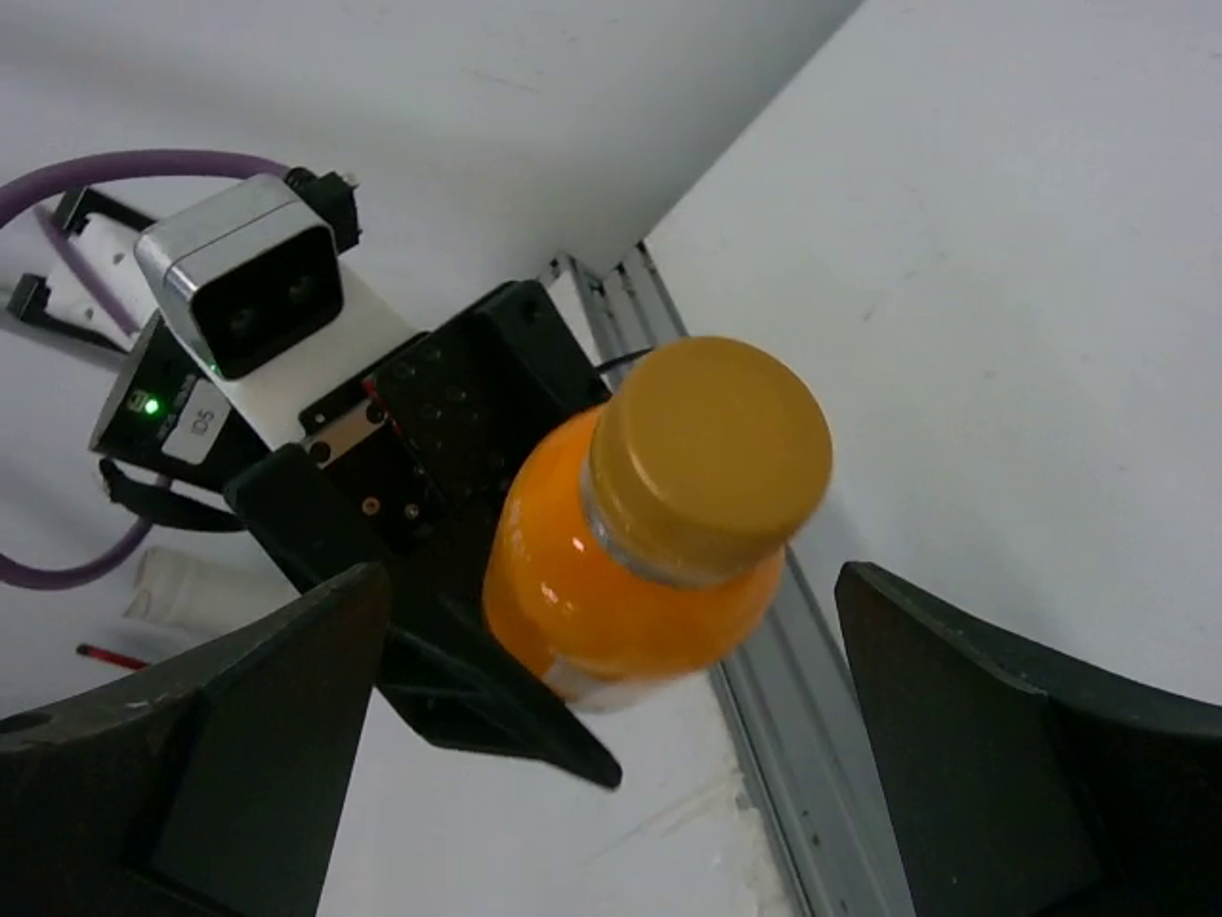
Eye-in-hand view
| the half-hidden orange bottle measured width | 0.059 m |
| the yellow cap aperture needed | 0.036 m |
